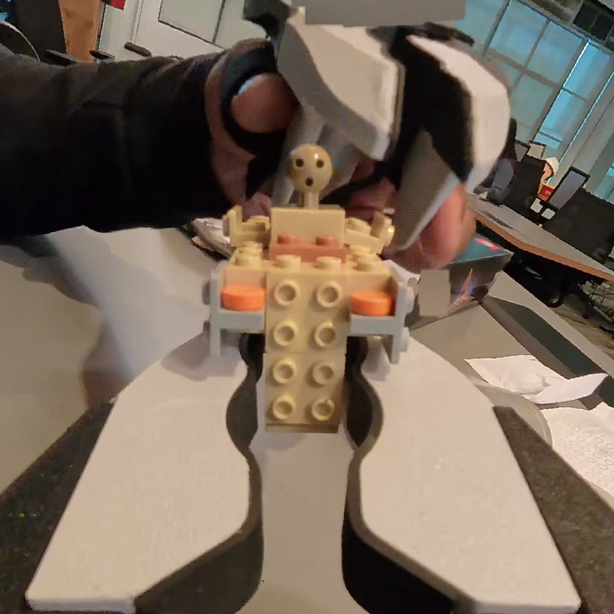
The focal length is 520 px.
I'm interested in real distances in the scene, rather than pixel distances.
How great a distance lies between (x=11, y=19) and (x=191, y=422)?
2317 millimetres

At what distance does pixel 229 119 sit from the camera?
0.672 feet

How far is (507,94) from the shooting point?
16.1 centimetres

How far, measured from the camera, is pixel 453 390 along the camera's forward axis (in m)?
0.098

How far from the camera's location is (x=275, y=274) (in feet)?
0.322

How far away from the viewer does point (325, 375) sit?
104 millimetres

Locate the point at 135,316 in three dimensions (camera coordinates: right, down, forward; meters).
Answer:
(-0.115, 0.008, 0.347)

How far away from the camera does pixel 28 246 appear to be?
1.223 feet

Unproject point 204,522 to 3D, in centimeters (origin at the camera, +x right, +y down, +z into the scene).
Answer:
(-1.4, 3.0, 7.0)

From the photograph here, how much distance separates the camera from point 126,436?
85 millimetres

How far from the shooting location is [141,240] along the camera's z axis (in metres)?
0.459

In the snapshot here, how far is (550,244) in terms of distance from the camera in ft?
8.881

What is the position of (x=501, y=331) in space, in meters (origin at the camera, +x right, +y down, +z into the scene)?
(0.235, 0.033, 0.627)
